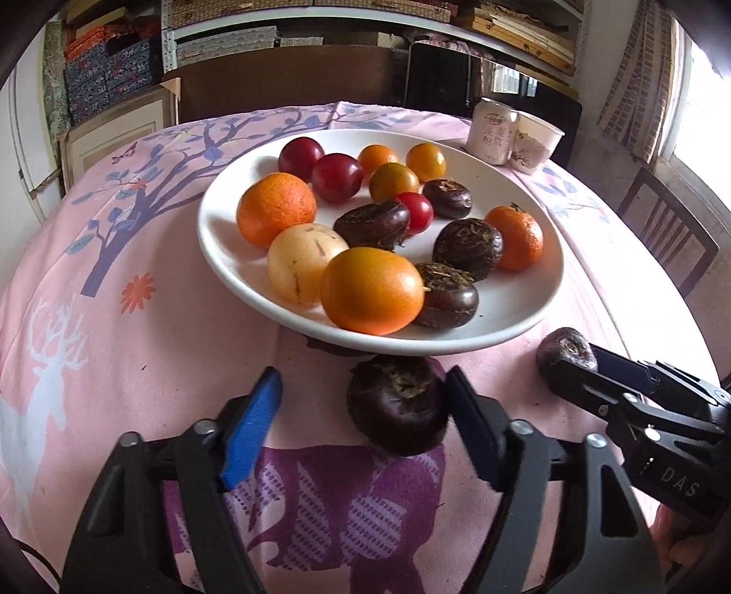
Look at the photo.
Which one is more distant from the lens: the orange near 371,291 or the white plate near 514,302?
the white plate

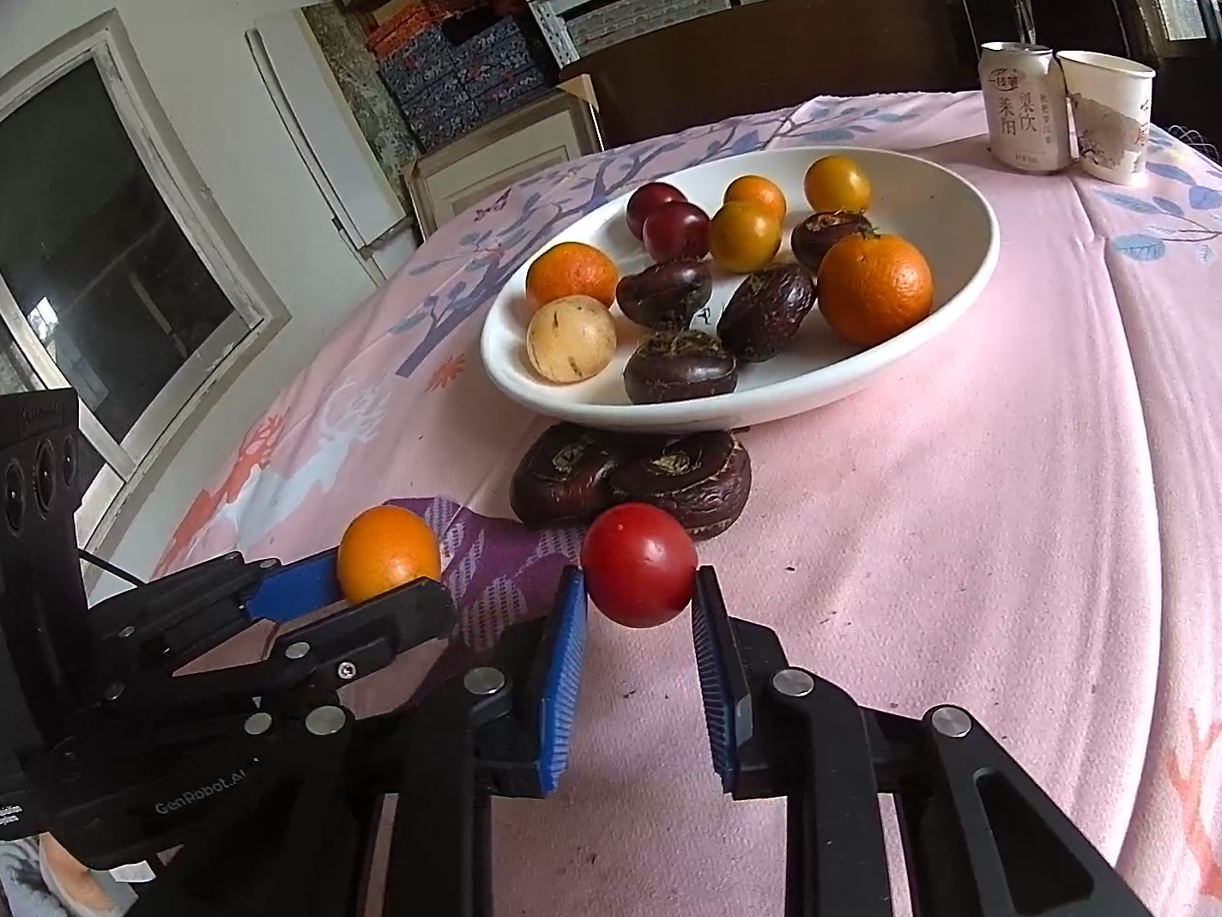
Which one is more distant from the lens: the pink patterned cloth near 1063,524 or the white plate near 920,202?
the white plate

